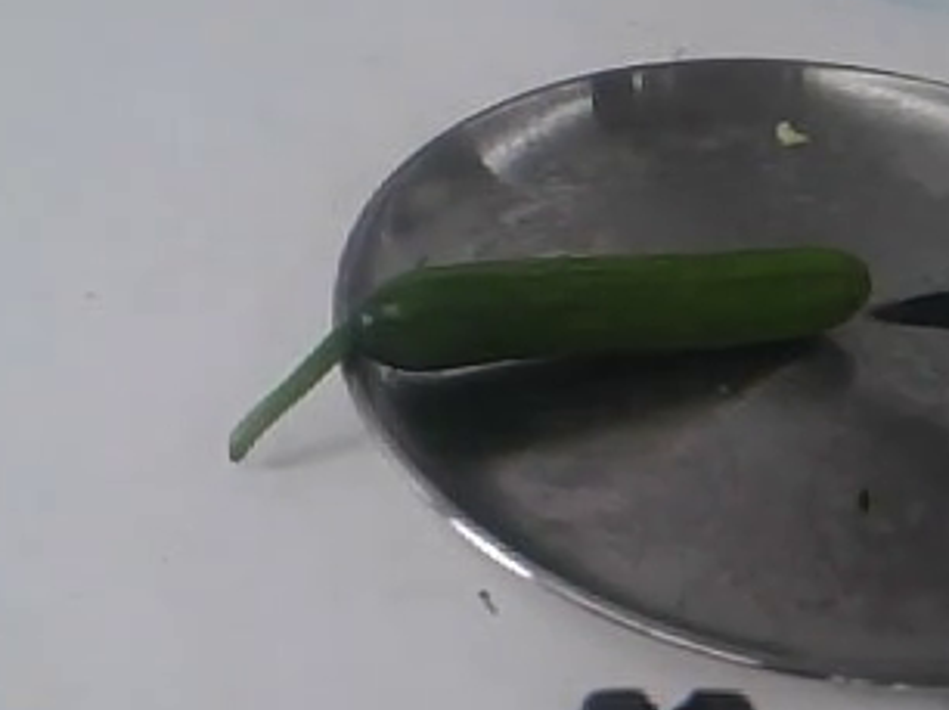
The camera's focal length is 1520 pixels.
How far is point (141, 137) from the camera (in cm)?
45.2
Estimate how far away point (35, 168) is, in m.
0.432
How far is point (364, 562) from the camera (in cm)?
31.5
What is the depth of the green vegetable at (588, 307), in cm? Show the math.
True size ≈ 13.5 cm
Endpoints: (292, 372), (843, 253)
Apparent size = √((843 − 292)² + (372 − 253)²) = 564 px
Depth = focal length × true size / apparent size = 1520 × 13.5 / 564 = 36.4 cm
